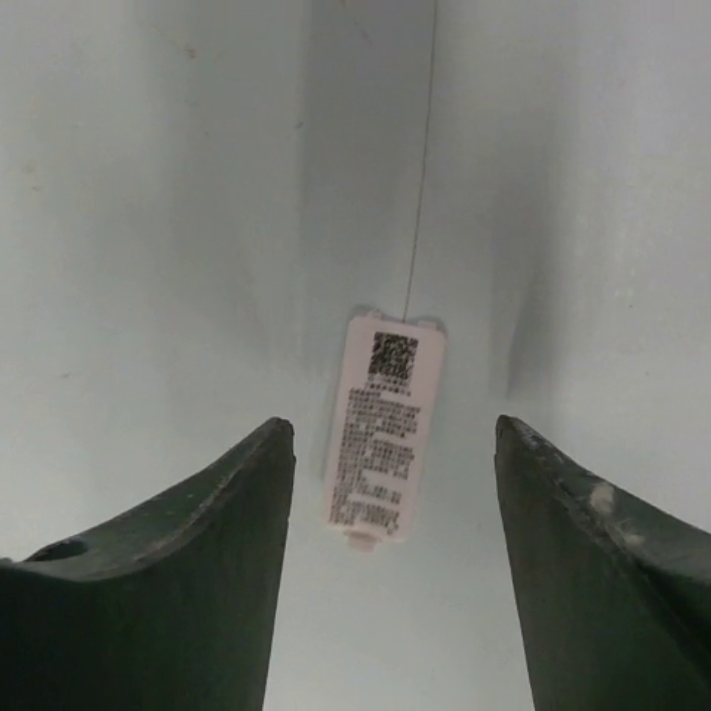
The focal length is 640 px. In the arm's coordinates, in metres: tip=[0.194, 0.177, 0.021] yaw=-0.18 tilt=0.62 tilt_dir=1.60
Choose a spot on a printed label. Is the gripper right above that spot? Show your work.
Printed label: at (387, 422)
Spot straight below the gripper: (400, 414)
Gap right in the picture: about -0.004 m
Gap up in the picture: about -0.003 m
Picture right, in the arm's axes = (cos(yaw), sin(yaw)) = (cos(-0.18), sin(-0.18)) = (0.984, -0.179)
Picture up, in the arm's axes = (-sin(yaw), cos(yaw)) = (0.179, 0.984)
Move = gap right * picture right + gap up * picture up = -0.004 * (0.984, -0.179) + (-0.003) * (0.179, 0.984) = (-0.004, -0.002) m
New position = tip + move = (0.194, 0.177) + (-0.004, -0.002) = (0.190, 0.175) m
Distance to move = sqrt((-0.004)^2 + (-0.002)^2) = 0.004 m
Lined up (within 0.02 m)? 0.004 < 0.02, so yes
